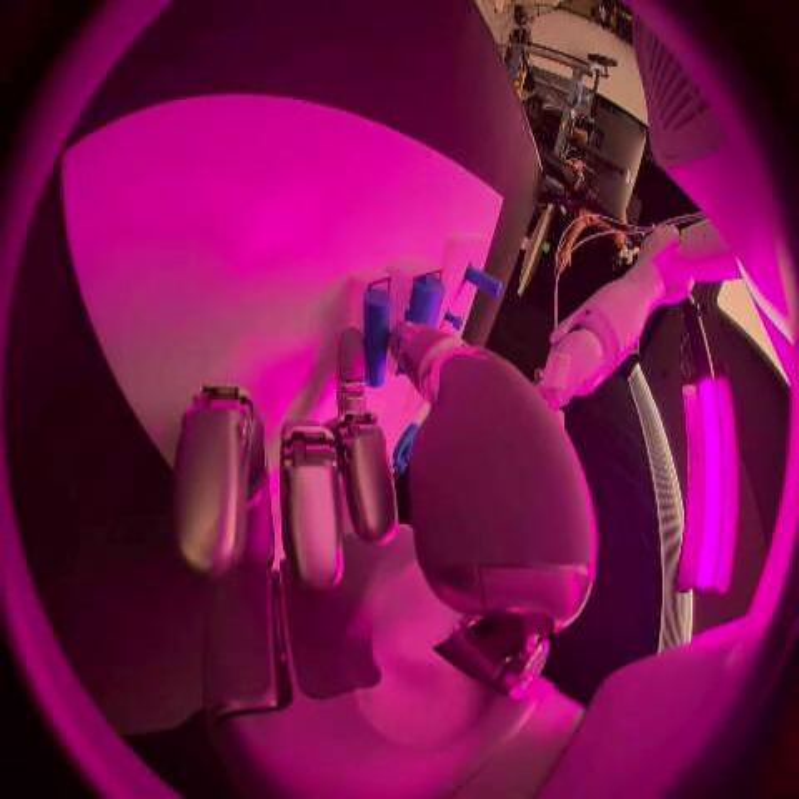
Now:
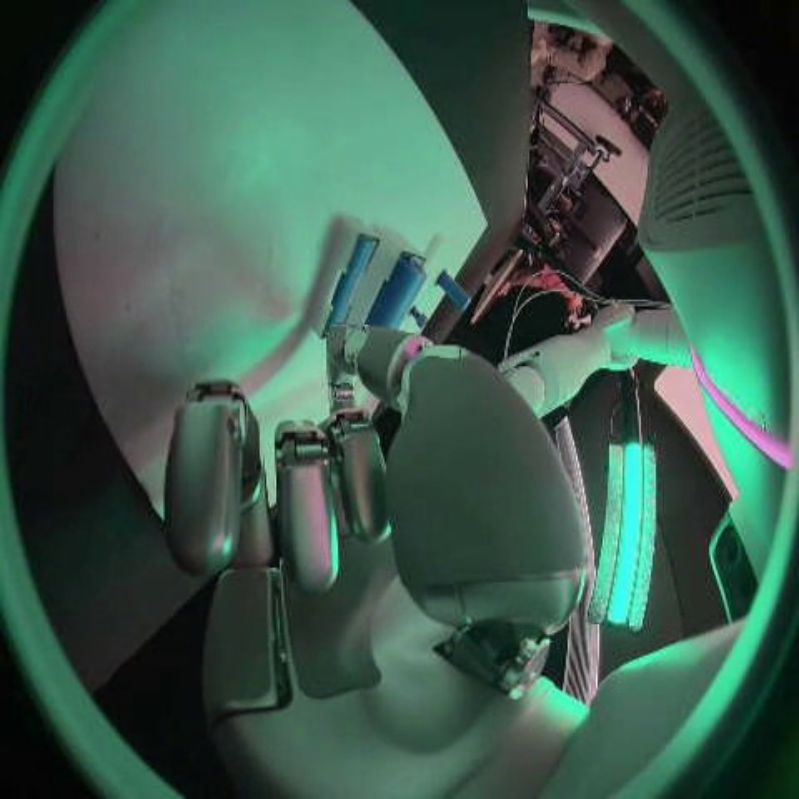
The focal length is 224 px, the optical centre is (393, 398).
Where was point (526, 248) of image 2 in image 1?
[554, 200]
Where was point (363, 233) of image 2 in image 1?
[374, 280]
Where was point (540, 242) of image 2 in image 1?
[565, 189]
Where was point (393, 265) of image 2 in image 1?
[410, 292]
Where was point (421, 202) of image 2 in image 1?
[424, 219]
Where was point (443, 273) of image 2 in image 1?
[469, 268]
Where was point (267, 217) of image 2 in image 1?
[289, 307]
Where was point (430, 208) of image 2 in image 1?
[435, 220]
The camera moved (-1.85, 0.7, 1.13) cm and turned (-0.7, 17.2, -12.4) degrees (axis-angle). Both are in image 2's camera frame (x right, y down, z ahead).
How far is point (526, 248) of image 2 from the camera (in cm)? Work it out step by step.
In image 1: (554, 200)
Lens distortion: too large to triangulate
Estimated depth ≈ 56.7 cm
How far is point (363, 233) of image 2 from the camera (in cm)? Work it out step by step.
In image 1: (374, 280)
Lens distortion: too large to triangulate
Estimated depth ≈ 9.9 cm
